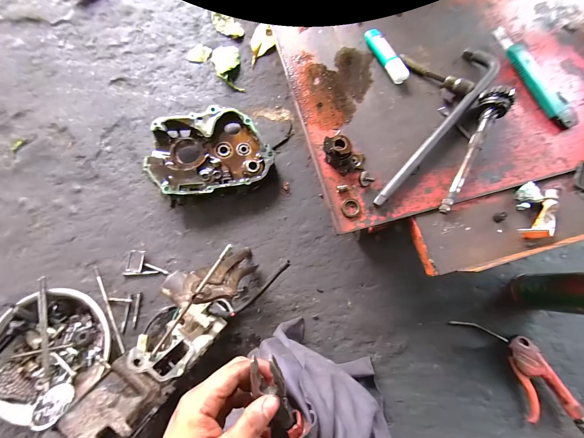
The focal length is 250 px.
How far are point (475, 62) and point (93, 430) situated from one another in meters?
0.70

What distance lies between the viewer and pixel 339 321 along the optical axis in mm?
476

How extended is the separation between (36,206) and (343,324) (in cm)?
68.5

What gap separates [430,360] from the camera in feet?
1.50

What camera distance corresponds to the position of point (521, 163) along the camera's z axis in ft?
1.21

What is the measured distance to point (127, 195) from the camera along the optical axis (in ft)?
1.77

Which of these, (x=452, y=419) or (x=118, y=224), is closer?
(x=452, y=419)

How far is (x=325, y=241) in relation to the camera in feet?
1.68

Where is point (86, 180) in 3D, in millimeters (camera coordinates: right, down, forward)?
(-453, -86, 551)

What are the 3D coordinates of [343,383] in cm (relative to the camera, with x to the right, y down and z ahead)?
(6.2, 19.7, 30.0)

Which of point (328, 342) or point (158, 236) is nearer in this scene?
point (328, 342)

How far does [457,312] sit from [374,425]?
302mm

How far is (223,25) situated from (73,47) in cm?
38.1

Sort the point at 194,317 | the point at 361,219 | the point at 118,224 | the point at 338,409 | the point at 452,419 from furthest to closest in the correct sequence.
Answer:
1. the point at 118,224
2. the point at 452,419
3. the point at 194,317
4. the point at 361,219
5. the point at 338,409

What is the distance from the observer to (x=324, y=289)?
489 millimetres

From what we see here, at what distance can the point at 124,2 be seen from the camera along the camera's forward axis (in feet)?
2.16

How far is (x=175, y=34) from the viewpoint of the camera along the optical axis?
0.64 meters

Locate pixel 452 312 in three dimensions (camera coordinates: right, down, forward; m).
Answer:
(0.306, 0.179, 0.476)

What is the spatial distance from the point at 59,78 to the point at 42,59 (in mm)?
84

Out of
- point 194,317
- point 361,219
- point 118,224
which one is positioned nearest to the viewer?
point 361,219

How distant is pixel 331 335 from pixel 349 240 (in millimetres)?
184

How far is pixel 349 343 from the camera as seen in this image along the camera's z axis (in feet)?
1.53

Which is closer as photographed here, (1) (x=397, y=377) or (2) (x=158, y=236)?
(1) (x=397, y=377)
